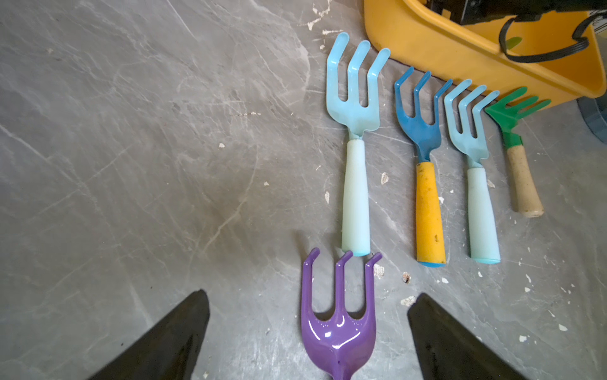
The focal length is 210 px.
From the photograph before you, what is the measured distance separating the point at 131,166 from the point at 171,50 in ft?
0.339

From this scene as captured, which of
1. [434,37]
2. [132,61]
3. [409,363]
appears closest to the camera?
[132,61]

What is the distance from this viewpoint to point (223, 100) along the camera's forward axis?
7.69 inches

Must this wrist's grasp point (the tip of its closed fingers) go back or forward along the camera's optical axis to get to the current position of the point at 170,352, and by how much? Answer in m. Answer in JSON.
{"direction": "back", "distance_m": 0.018}

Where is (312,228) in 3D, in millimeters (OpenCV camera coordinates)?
(7, 38, 197)

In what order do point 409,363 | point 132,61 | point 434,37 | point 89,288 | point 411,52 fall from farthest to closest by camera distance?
point 411,52 > point 434,37 > point 409,363 > point 132,61 > point 89,288

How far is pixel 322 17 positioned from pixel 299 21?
0.103 feet

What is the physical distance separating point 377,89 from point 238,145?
0.560 feet

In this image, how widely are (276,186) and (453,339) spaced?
153mm

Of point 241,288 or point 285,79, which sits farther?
point 285,79

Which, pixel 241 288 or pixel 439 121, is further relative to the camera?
pixel 439 121

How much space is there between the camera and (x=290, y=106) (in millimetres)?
215

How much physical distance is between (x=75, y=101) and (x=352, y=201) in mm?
232

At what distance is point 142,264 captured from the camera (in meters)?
0.153

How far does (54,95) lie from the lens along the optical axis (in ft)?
0.515

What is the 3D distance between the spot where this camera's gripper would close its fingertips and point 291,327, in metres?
0.101

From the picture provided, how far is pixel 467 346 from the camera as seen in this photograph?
0.213 ft

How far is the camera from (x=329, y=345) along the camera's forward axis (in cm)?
17.4

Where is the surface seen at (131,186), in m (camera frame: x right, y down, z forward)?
(-0.132, 0.002, 0.161)

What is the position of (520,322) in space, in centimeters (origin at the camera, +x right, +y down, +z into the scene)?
(25.5, 15.3, 25.0)

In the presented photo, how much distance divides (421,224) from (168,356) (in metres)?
0.222

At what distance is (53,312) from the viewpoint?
0.443 feet

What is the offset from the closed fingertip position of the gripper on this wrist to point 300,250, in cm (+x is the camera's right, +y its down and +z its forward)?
(-0.4, 0.5, 9.5)

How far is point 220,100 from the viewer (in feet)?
0.637

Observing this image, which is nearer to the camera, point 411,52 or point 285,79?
point 285,79

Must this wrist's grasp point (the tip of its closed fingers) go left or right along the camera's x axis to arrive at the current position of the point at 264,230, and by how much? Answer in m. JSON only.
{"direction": "left", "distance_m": 0.036}

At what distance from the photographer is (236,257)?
0.173m
